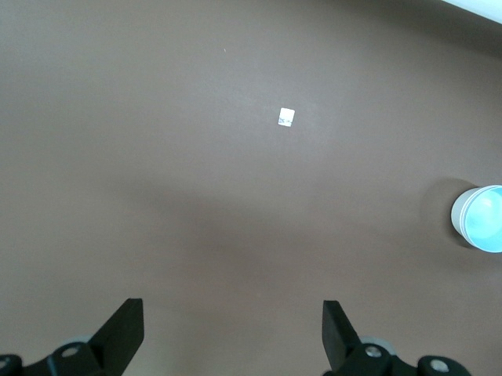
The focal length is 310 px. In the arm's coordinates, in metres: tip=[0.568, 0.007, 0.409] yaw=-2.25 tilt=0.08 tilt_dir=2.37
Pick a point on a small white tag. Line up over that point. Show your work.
Small white tag: at (287, 118)
Spot straight below the gripper: (249, 187)
Error right in the picture ≈ 0.072 m
Error up in the picture ≈ 0.126 m
Picture right, in the arm's axes = (cos(yaw), sin(yaw)) = (cos(-2.25), sin(-2.25)) = (-0.628, -0.778)
Picture up, in the arm's axes = (-sin(yaw), cos(yaw)) = (0.778, -0.628)
Move = error right * picture right + error up * picture up = 0.072 * (-0.628, -0.778) + 0.126 * (0.778, -0.628) = (0.053, -0.135) m
Goal = tip + move = (0.568, 0.007) + (0.053, -0.135) = (0.621, -0.128) m
Distance to move = sqrt(0.053^2 + (-0.135)^2) = 0.145 m
Lined up to begin with (within 0.02 m)? 0.145 >= 0.02, so no
